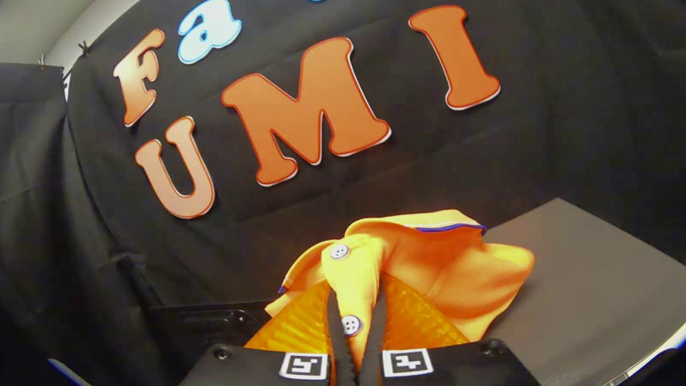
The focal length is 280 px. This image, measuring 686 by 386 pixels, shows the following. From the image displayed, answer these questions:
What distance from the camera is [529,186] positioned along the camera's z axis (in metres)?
0.670

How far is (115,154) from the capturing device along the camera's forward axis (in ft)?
2.684

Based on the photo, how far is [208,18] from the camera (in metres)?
0.662

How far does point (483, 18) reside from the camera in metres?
0.544

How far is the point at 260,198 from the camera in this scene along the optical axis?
0.784m

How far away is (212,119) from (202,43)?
0.301 meters

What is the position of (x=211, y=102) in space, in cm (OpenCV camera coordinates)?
(-38.4, -28.6, 70.8)

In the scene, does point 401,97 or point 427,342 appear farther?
point 401,97

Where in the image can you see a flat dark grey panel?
(598, 290)

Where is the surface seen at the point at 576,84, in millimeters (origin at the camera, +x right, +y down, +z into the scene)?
(678, -337, 545)

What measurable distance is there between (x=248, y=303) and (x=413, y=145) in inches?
21.84

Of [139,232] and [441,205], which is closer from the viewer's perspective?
[441,205]

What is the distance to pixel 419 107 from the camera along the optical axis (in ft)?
2.125

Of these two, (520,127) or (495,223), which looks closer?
(520,127)

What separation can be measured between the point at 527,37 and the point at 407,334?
2.791ft

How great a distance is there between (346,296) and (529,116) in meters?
0.751

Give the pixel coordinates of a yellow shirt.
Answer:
(435,264)

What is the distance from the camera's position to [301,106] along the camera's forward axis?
67.2 centimetres

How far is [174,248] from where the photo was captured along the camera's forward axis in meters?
0.932
